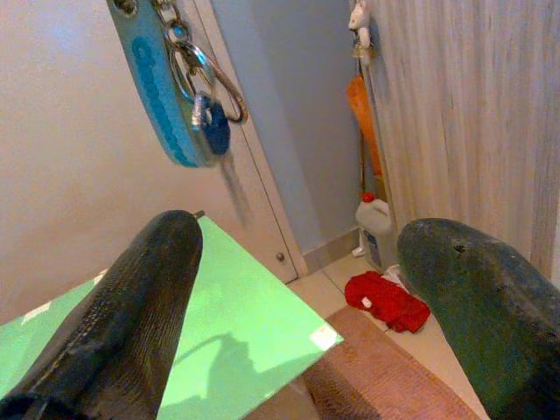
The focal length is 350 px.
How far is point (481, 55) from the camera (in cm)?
49.2
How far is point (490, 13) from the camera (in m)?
0.456
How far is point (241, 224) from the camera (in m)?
1.142
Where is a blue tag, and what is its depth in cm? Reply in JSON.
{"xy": [164, 88], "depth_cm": 11.1}
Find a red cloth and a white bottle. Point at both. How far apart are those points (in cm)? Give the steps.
Red cloth: pixel (385, 300), depth ≈ 102.6 cm
White bottle: pixel (378, 228), depth ≈ 105.2 cm
Difference across the image ≈ 20.8 cm
Depth difference = 105.2 − 102.6 = 2.6 cm
Straight-line distance = √(difference across the image² + depth difference²) = √(20.8² + 2.6²) = 21.0 cm
